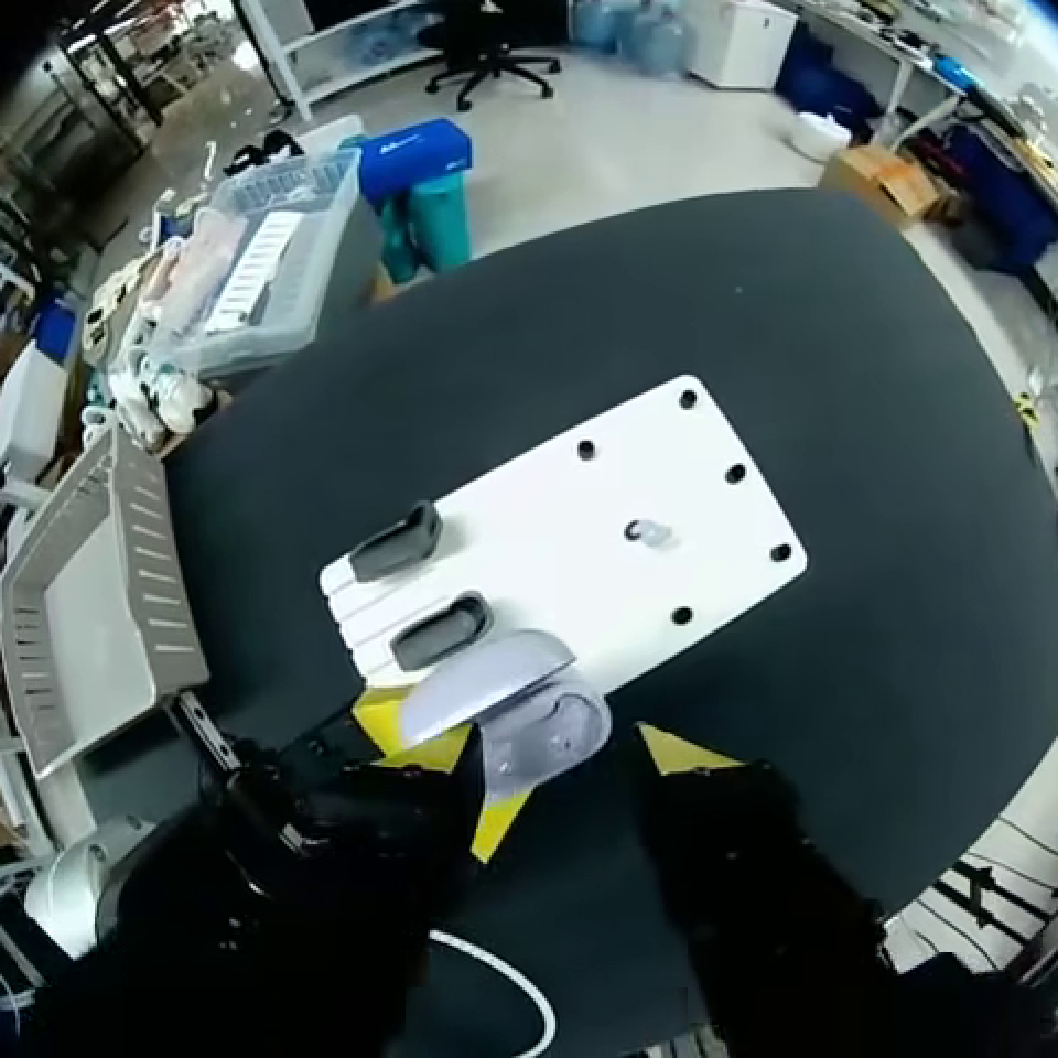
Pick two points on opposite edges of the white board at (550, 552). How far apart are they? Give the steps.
Actual size ≈ 15.7 cm
Endpoints: (504, 466), (621, 684)
Apparent size = √((621 - 504)² + (684 - 466)²) = 247 px
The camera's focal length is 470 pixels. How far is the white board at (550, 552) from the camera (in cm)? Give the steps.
Distance from the camera = focal length · actual size / apparent size = 470 · 15.7 / 247 = 29.9 cm
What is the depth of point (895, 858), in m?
0.254
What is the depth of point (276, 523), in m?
0.307
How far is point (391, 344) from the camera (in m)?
0.324
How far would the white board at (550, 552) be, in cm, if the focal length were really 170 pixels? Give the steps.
Distance from the camera = focal length · actual size / apparent size = 170 · 15.7 / 247 = 10.8 cm
